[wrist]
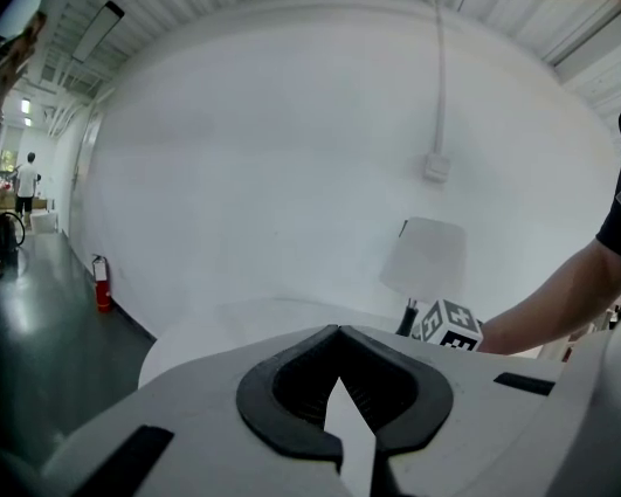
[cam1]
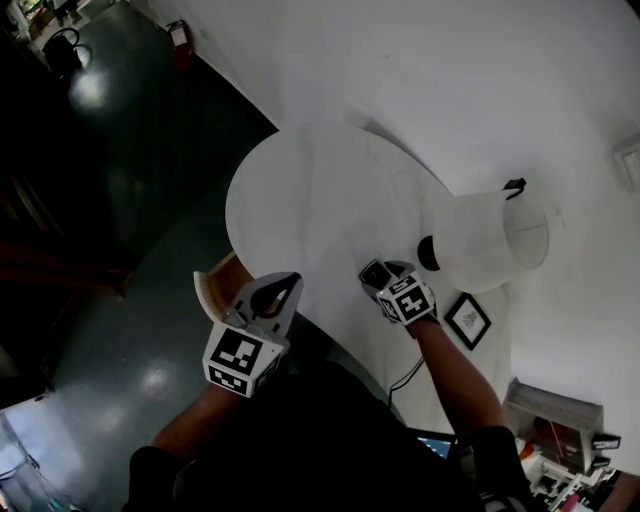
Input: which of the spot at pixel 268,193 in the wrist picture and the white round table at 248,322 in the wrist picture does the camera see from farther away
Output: The spot at pixel 268,193 in the wrist picture.
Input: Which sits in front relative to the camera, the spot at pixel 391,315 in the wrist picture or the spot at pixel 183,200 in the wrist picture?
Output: The spot at pixel 391,315 in the wrist picture.
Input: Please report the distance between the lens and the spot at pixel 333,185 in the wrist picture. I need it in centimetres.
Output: ~60 centimetres.
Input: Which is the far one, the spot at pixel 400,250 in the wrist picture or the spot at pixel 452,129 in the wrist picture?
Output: The spot at pixel 452,129 in the wrist picture.
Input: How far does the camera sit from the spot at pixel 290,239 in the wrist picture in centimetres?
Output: ~66 centimetres.
